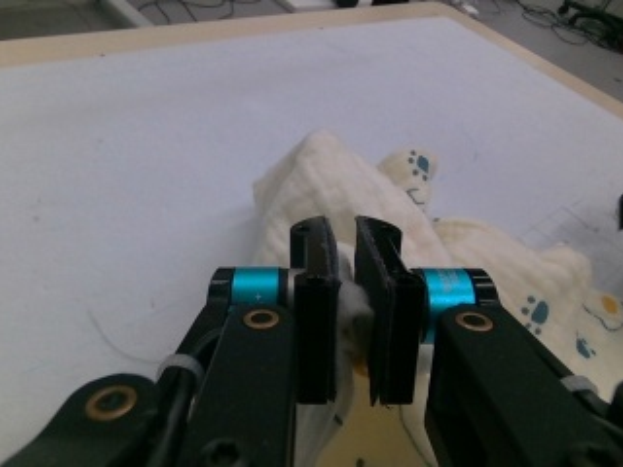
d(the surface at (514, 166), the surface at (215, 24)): 28.3cm
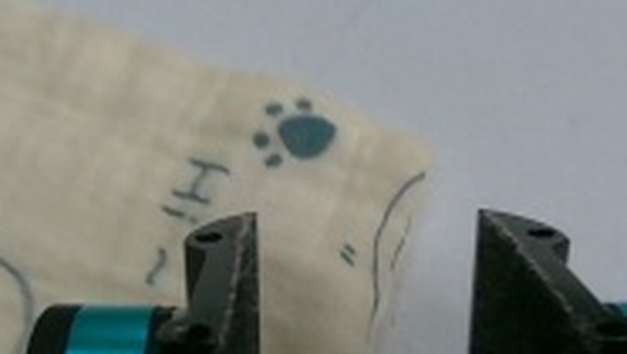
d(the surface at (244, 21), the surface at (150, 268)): 6.5cm
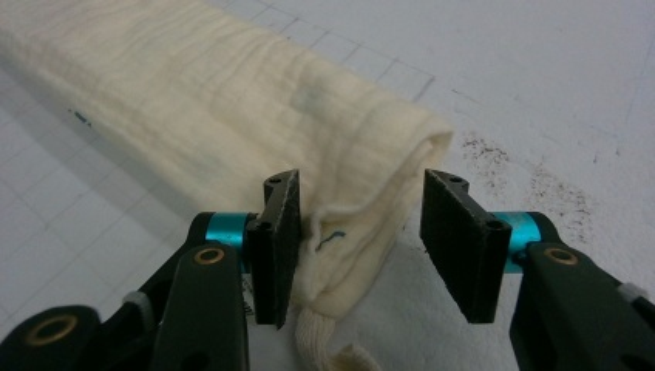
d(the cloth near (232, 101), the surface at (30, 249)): 8.5cm
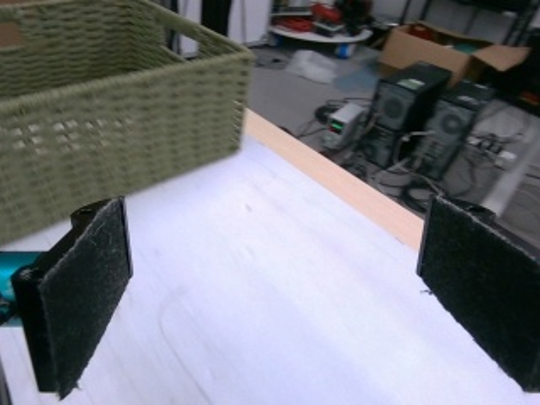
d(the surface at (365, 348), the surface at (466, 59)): 232.9cm
